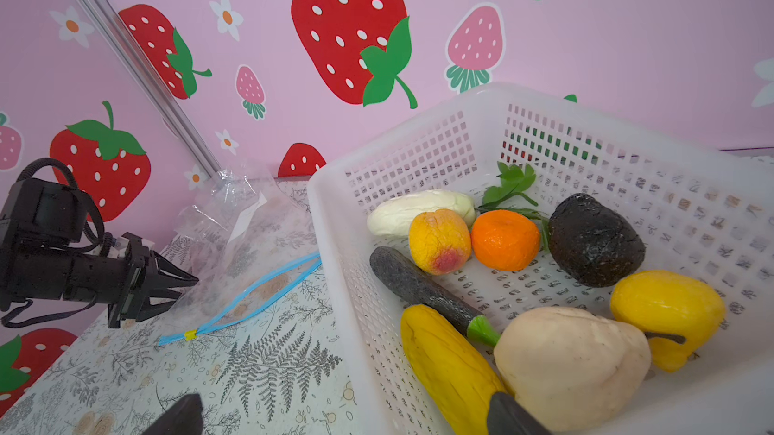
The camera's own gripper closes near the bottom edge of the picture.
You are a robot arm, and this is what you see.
Q: To center the gripper on the white basket seen at [710, 210], go left or right? Answer in a sentence.
A: Compared with the jaws, the white basket seen at [710, 210] is off to the right.
Q: Along the direction of approach, how far does the dark green cucumber-like toy seen at [410, 283] lie ahead of the tips? Roughly is fine. Answer in a sentence.
A: Along where the gripper points, the separation between its tips and the dark green cucumber-like toy seen at [410, 283] is 19 cm.
Q: Give me the side offset to the dark green cucumber-like toy seen at [410, 283], measured from the fingertips. Roughly is fine. Answer in a sentence.
A: The lateral shift required before the jaws line up with the dark green cucumber-like toy seen at [410, 283] is 7 cm right.
